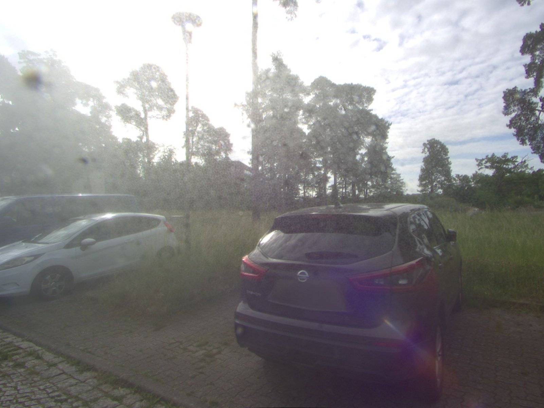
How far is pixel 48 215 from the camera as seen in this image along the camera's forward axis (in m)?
8.35

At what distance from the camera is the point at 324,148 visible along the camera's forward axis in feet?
189

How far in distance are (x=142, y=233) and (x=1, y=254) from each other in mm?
2495

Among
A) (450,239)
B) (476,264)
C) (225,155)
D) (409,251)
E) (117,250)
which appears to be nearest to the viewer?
(409,251)

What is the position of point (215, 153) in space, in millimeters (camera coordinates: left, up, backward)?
(10680, 9257, -64494)

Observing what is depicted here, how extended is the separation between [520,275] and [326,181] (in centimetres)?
4464

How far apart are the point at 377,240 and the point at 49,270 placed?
5911mm

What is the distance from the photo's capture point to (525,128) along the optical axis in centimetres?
3795

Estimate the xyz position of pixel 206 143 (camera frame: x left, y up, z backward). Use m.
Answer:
(13.90, 12.56, -72.98)

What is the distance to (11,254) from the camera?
6096mm

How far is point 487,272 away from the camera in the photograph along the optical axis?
5.66 metres

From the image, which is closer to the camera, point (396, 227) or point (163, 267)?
point (396, 227)

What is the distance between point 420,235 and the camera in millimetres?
2915

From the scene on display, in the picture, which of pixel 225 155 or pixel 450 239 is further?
pixel 225 155

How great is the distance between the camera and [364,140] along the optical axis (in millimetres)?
48049

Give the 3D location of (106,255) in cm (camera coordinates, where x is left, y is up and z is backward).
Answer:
(339, -102, -704)

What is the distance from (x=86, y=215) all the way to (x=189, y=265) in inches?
124

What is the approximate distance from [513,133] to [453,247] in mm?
43881

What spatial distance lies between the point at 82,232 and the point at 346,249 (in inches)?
213

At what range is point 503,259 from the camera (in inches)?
244

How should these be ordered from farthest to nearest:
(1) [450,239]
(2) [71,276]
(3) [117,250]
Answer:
(3) [117,250] → (2) [71,276] → (1) [450,239]

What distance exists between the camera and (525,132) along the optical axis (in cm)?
3778

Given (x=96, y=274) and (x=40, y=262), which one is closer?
(x=40, y=262)
